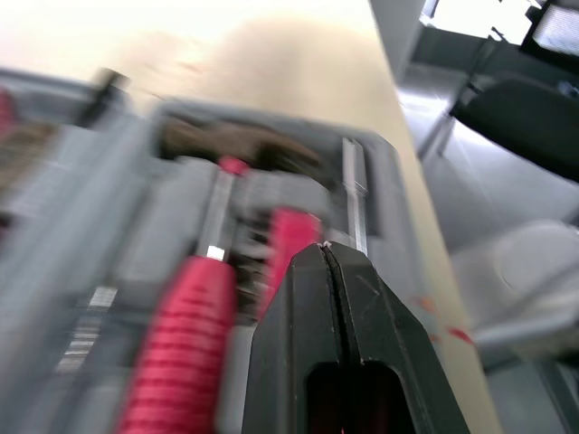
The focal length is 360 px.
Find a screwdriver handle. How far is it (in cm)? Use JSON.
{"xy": [175, 383], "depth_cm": 8.7}
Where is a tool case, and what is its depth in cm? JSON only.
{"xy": [81, 302], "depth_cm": 10.2}
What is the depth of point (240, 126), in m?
0.163
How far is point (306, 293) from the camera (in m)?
0.068
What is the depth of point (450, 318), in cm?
13.5
